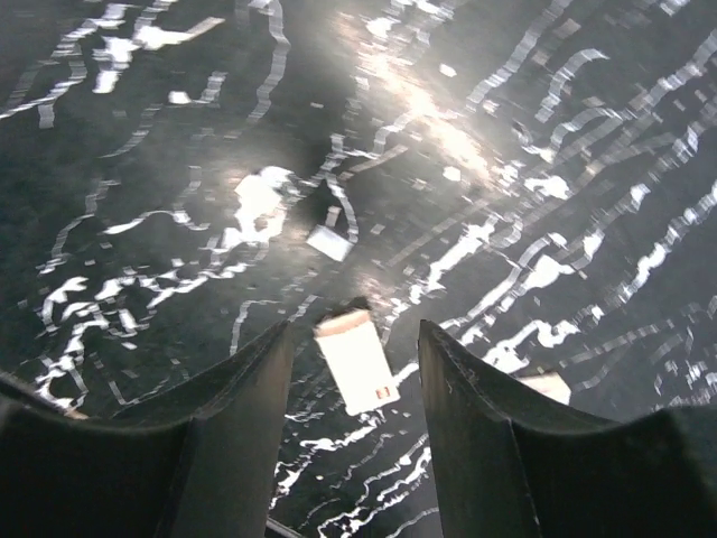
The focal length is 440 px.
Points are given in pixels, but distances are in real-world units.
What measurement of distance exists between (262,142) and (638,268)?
22.0cm

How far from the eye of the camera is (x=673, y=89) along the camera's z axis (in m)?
0.214

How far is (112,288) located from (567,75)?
0.847 ft

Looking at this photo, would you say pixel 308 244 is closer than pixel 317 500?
Yes

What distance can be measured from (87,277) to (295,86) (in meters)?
0.150

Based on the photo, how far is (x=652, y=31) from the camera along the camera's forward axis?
0.666ft

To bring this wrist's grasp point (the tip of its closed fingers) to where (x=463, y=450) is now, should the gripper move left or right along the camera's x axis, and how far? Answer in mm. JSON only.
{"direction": "right", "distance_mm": 22}

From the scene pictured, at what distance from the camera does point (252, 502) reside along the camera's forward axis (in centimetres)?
9.3

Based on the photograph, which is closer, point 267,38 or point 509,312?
point 267,38

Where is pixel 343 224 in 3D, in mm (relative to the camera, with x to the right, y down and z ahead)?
(-8, -26, 232)

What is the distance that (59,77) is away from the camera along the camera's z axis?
0.197m

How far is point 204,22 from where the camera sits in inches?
7.57

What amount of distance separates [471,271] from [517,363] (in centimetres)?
7.2

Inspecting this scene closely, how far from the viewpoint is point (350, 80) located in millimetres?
204

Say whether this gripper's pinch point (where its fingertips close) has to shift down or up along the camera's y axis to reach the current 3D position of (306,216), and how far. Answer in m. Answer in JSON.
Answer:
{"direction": "up", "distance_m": 0.049}

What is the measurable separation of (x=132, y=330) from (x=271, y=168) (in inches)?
4.88

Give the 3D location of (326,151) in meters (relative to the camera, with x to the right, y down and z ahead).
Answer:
(-0.016, -0.060, 0.217)

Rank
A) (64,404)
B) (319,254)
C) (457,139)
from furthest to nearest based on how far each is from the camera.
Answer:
(64,404) > (319,254) > (457,139)

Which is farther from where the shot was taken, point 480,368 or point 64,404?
point 64,404

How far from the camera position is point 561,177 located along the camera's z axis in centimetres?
22.8

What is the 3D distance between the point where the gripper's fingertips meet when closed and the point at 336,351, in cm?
9.4

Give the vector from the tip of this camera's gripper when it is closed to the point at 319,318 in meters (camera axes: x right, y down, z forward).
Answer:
(-0.021, 0.006, 0.103)

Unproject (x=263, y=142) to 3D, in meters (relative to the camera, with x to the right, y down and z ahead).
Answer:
(-0.046, -0.063, 0.213)

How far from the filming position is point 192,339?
9.97 inches

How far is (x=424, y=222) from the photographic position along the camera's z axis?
0.233m

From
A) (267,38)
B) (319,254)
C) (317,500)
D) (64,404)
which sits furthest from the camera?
(317,500)

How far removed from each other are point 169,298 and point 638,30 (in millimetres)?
270
